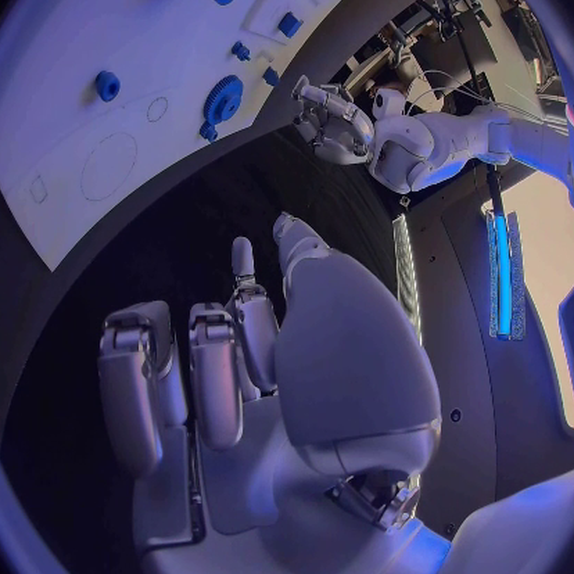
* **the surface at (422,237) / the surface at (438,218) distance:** 1 foot
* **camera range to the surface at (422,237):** 6 feet
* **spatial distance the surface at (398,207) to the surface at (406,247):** 2 feet
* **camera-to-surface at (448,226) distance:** 5 feet
